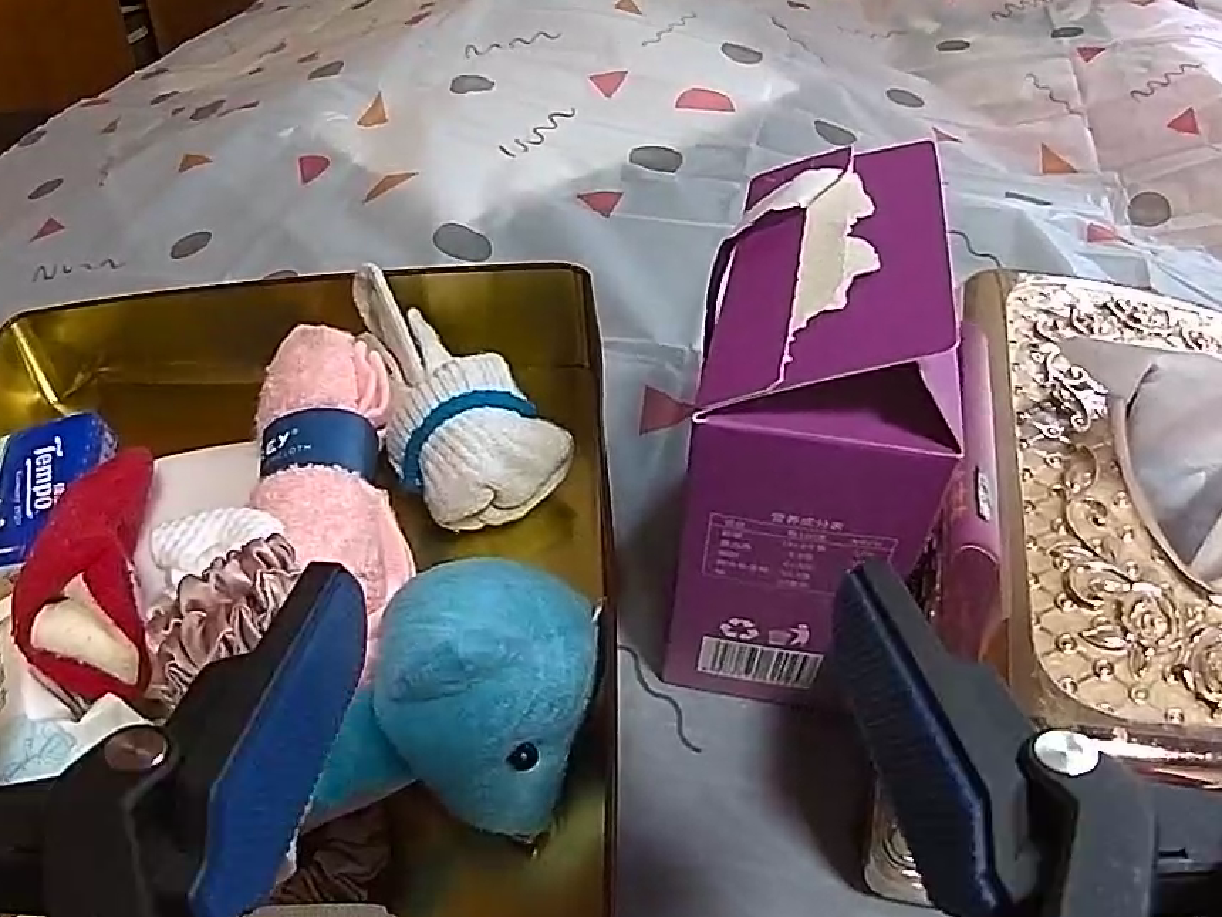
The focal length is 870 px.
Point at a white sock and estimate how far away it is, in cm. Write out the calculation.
Position in the image: (475, 454)
Edges: (392, 465), (508, 363)
Size in pixels = √((508 - 392)² + (465 - 363)²) = 154 px
Real size ≈ 5.4 cm
Depth = focal length · real size / size in pixels = 870 · 5.4 / 154 = 30.5 cm
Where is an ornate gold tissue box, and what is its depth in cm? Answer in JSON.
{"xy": [1171, 526], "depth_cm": 16.5}
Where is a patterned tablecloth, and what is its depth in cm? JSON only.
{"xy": [758, 84], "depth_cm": 58.5}
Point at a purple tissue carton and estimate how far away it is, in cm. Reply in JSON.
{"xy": [831, 425], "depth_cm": 17.9}
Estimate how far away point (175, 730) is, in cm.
7.5
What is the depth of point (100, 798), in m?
0.06
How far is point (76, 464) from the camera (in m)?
0.29
